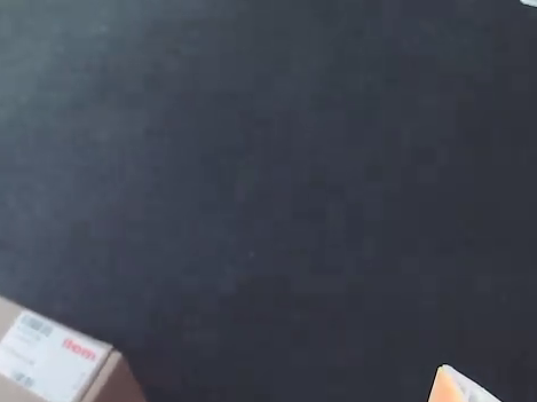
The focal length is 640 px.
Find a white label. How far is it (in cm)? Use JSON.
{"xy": [46, 345], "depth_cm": 38.0}
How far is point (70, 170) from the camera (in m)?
0.60
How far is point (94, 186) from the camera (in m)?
0.58
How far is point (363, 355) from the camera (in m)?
0.44
